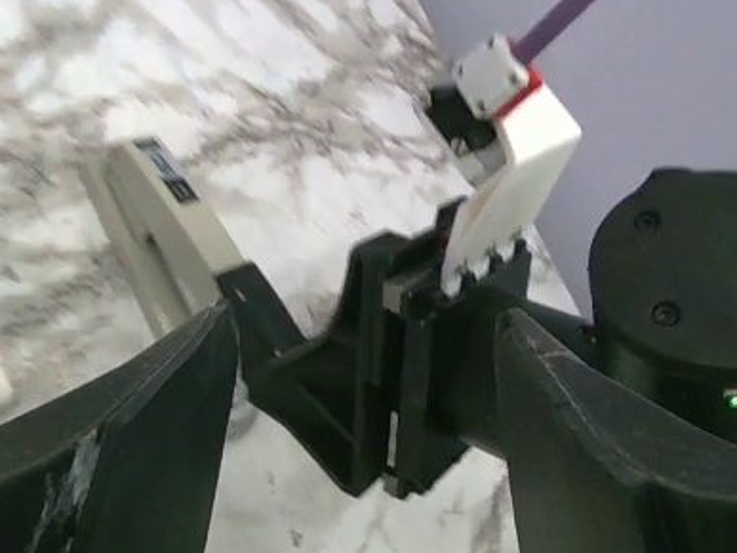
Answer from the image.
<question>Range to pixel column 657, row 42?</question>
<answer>~655 mm</answer>
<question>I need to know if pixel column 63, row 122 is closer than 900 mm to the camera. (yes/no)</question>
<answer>Yes</answer>
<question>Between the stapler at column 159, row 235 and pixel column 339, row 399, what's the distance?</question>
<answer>~126 mm</answer>
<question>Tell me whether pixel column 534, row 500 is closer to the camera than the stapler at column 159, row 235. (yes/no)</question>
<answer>Yes</answer>
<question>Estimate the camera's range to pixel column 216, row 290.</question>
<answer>~335 mm</answer>
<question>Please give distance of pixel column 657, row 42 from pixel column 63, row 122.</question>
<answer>~520 mm</answer>
